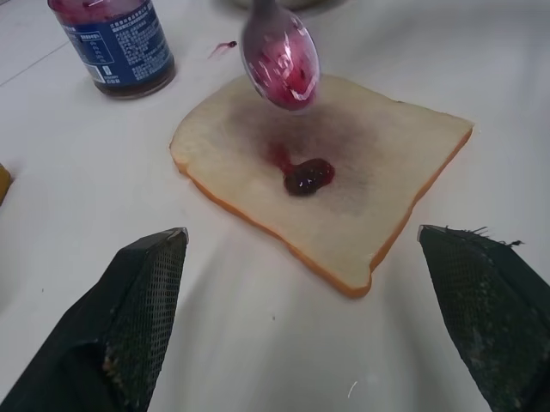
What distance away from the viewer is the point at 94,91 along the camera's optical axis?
0.797 ft

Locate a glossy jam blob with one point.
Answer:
[308, 176]

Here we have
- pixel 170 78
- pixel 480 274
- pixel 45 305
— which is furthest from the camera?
pixel 170 78

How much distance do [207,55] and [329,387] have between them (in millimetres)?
237

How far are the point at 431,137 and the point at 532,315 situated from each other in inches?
4.78

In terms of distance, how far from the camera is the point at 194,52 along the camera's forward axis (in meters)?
0.259

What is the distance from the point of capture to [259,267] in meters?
0.143

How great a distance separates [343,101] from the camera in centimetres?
18.7

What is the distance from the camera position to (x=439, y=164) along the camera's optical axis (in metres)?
0.154

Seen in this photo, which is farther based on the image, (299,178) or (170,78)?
(170,78)

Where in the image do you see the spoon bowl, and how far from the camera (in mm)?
(281,56), 126 mm

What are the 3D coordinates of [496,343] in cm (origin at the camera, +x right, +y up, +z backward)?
(4.5, -2.7, -6.8)

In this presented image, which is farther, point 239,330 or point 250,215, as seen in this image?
point 250,215

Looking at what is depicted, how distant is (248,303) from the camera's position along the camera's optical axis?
0.133 meters

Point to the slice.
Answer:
(362, 171)

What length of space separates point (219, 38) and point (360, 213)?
203 mm

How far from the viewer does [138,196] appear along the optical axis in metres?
0.175

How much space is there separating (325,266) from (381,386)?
45 mm

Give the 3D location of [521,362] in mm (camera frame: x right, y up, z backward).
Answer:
(46, -28, -62)

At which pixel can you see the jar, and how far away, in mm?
(116, 43), 197 mm

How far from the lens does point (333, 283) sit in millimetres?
134
